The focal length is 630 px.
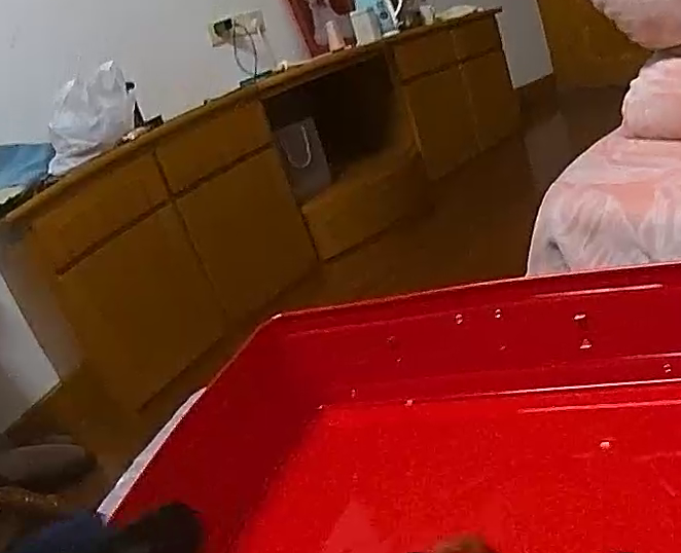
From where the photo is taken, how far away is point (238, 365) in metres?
0.34

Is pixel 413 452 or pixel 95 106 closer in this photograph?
pixel 413 452

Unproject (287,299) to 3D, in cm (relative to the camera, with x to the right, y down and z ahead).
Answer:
(-15.5, 6.4, 186.1)

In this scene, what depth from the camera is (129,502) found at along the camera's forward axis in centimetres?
25.5

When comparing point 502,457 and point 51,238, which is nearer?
point 502,457

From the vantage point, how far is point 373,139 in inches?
92.93

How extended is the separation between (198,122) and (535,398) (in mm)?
1548

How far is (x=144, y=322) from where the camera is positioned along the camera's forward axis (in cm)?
159.8

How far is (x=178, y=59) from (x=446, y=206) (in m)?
1.11

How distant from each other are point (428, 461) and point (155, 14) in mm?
2163

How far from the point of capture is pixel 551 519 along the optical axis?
0.778 feet

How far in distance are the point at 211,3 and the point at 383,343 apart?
7.262 feet

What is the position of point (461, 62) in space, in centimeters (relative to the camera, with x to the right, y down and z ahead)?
(43.7, -88.6, 245.9)

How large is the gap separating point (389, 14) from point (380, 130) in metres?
0.45

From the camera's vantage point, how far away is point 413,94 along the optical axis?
89.25 inches

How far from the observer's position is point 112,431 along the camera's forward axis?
1.70 meters

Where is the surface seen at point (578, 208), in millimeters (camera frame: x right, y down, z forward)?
(269, -86, 697)

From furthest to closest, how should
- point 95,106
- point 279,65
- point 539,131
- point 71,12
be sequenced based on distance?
point 539,131
point 279,65
point 71,12
point 95,106

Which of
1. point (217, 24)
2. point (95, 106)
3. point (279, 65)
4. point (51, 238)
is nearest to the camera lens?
point (51, 238)

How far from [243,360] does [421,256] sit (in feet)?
5.12

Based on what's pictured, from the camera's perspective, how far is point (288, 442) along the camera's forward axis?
35.5 cm

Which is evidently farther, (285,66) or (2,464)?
(285,66)

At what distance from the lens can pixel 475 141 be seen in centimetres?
253.4
